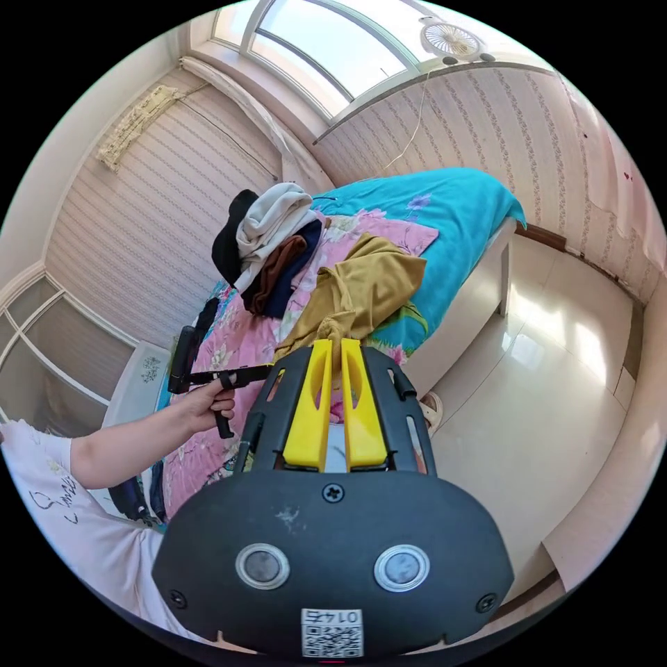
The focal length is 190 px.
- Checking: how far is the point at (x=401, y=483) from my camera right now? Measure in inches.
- 1.8 inches
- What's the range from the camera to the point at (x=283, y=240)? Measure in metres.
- 0.439 metres
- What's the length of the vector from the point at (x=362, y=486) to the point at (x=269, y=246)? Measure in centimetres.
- 49.7 centimetres
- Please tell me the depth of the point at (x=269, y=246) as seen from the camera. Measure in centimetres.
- 42.7 centimetres
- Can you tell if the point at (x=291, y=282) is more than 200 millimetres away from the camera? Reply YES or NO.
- YES
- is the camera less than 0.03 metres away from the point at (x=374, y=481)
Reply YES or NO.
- NO
